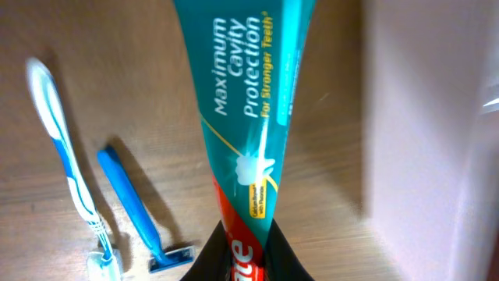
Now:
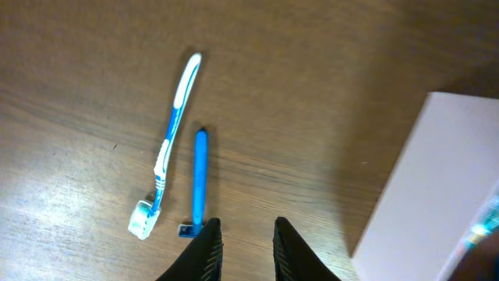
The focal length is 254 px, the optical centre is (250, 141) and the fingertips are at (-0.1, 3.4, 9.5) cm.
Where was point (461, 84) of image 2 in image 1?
out of view
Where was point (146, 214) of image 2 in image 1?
[99, 265]
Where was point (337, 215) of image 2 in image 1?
[324, 177]
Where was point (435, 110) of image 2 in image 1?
out of view
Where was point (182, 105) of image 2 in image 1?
[61, 133]
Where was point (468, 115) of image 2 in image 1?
out of view
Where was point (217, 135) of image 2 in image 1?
[126, 145]
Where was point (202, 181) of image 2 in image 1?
[135, 206]
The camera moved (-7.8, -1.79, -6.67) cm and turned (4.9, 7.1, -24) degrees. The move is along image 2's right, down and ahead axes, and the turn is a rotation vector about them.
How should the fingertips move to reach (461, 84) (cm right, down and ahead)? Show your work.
Same point in image 1: out of view, so can't triangulate
Depth ≈ 22.1 cm
Right of the camera ≈ 18.7 cm
Down from the camera ≈ -5.0 cm
From the fingertips = (right, down, depth) - fingertips = (18.7, -5.0, 22.1) - (-0.1, 3.4, 9.5) = (18.8, -8.4, 12.6) cm
Between the fingers? no
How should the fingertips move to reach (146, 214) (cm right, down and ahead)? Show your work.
Same point in image 1: (99, 265)
Lens distortion: small
Without the rotation = (99, 265) rotated by (-4.9, -7.1, 24) degrees = (-3, 216)
Disparity in x = -3 - 146 = -149 px
Pixels from centre = -3 - 250 = -253 px
Depth = (focal length · move right - pixels from centre · move ahead) / disparity = (254 · (-7.8) - (-253) · (-6.67)) / (-149) = (-1981.2 - 1687.51) / (-149) = -3668.71 / (-149) = 24.6 cm
Right of the camera = (x - centre x) · depth / focal length = (146 - 250) · 24.6 / 254 = -10.1 cm
Down from the camera = (y - centre y) · depth / focal length = (214 - 141) · 24.6 / 254 = 7.1 cm
From the fingertips = (right, down, depth) - fingertips = (-10.1, 7.1, 24.6) - (-0.1, 3.4, 9.5) = (-10.0, 3.7, 15.1) cm
Between the fingers? no
